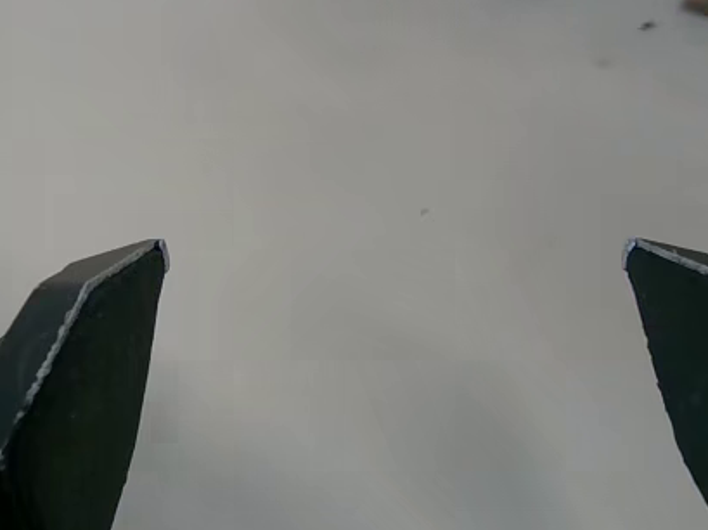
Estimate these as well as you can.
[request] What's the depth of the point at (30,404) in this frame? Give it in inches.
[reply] 2.4 inches
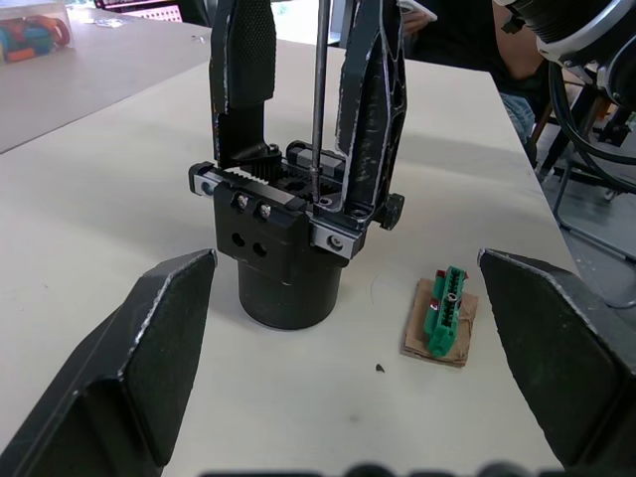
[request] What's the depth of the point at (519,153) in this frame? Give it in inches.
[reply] 14.4 inches
